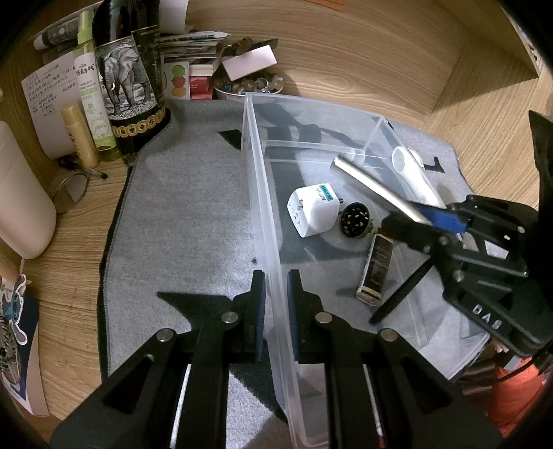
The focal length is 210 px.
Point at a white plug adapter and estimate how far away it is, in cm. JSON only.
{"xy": [314, 206], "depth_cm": 15.7}
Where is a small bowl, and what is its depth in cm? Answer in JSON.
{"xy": [223, 95], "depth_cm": 25.4}
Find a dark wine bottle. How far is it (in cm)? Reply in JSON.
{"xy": [133, 110], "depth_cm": 15.1}
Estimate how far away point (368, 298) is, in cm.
15.6
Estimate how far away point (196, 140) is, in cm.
22.9
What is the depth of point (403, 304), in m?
0.17
